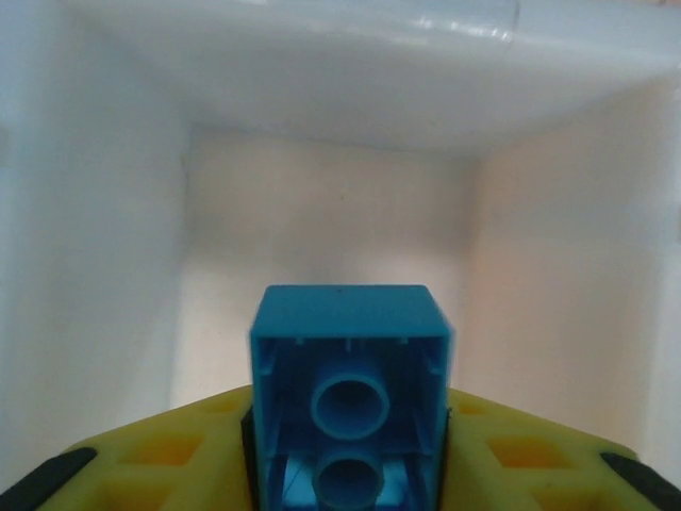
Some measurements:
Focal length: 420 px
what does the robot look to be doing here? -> It looks to be moving a toy brick into or out of a white container.
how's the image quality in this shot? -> Soft and slightly blurry, dim lighting
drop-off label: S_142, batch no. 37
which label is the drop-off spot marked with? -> The drop-off label is S_142.
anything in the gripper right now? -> A blue toy brick
Can you tell how far the blue lego near (351, 367) is from the camera, in mm? -> 70 millimetres.
If you measured from the camera, would the spot at pixel (389, 223) or the spot at pixel (263, 336) be closer? -> The spot at pixel (263, 336).
